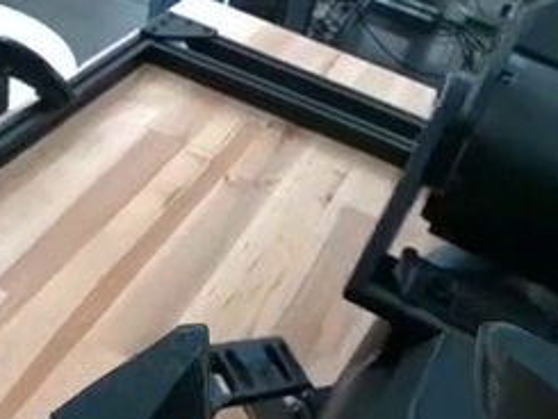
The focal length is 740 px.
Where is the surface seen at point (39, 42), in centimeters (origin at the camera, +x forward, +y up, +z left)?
(110.1, 24.7, 35.4)

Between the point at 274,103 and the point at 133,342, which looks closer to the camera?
the point at 133,342

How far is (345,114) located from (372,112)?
1.26 inches

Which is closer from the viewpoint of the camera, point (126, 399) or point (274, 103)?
point (126, 399)

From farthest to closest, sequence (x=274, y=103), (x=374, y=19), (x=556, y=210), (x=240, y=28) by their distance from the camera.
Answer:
(x=374, y=19)
(x=240, y=28)
(x=274, y=103)
(x=556, y=210)

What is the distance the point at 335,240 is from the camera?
0.592 meters

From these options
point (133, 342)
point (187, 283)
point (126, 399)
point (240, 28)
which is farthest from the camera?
point (240, 28)

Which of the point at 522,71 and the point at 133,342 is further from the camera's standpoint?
the point at 133,342

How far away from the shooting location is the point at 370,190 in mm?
658

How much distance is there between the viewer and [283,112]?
71.9cm

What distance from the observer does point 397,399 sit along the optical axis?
0.166 metres

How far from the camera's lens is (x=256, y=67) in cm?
75.6

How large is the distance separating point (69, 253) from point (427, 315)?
373 mm

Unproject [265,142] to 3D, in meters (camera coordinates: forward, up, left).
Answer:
(0.678, 0.061, 0.012)

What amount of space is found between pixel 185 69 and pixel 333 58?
0.185 metres

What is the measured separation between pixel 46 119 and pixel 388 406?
51.0 centimetres

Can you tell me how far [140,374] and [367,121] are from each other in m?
0.665

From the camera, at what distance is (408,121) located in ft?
2.405

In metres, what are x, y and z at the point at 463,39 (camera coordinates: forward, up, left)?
(2.581, 0.590, -0.644)

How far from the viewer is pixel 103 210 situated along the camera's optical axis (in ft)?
1.826

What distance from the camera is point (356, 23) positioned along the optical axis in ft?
8.168

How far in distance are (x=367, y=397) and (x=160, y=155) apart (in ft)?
1.555

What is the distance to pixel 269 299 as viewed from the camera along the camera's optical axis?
0.524 m
